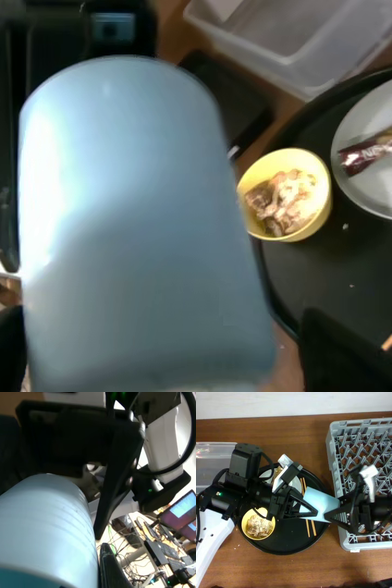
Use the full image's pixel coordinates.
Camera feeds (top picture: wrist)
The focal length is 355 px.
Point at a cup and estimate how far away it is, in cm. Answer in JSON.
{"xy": [139, 218], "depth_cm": 7.9}
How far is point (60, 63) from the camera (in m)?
0.120
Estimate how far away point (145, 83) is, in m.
0.097
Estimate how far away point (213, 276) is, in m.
0.076
